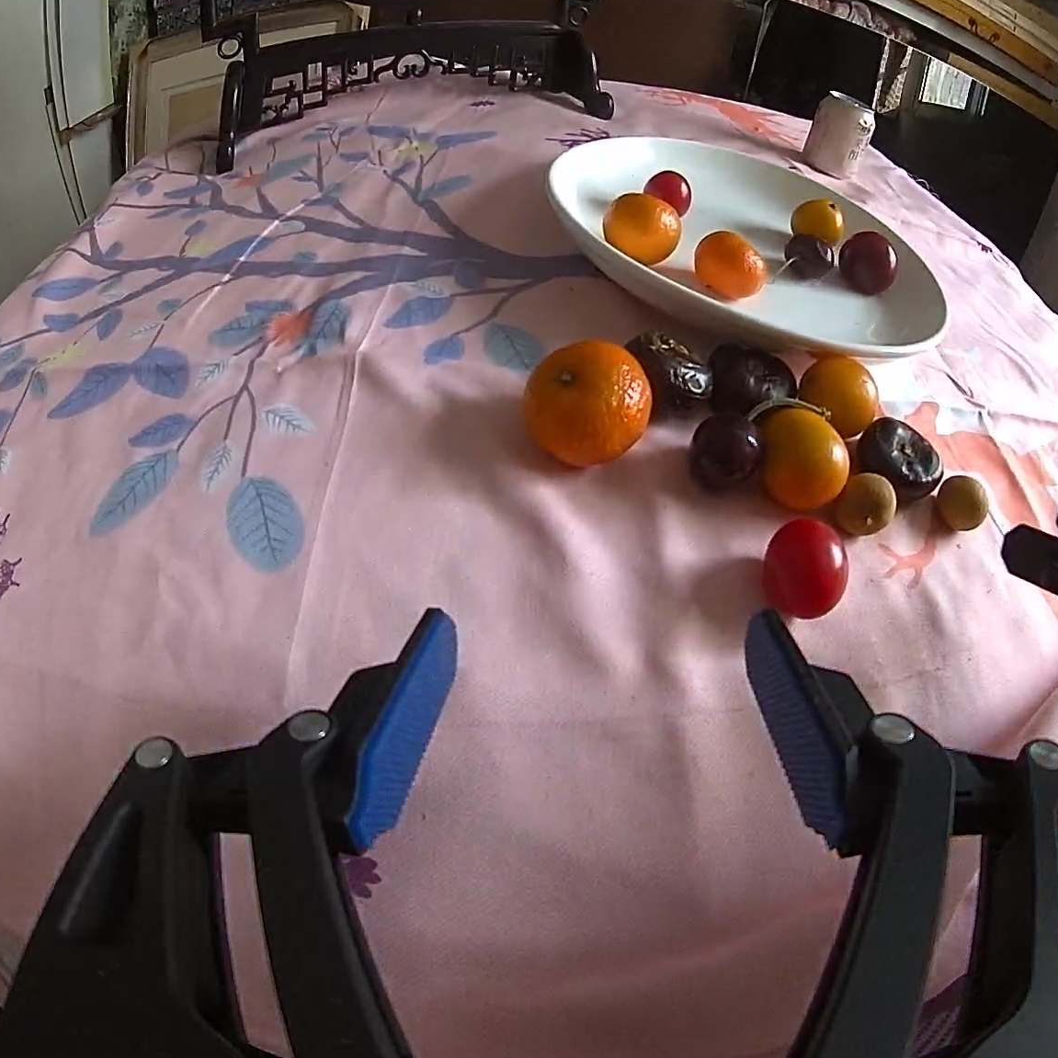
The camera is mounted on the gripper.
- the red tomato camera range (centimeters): 16.8
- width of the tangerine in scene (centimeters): 4.5
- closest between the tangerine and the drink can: tangerine
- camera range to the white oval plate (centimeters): 29.4
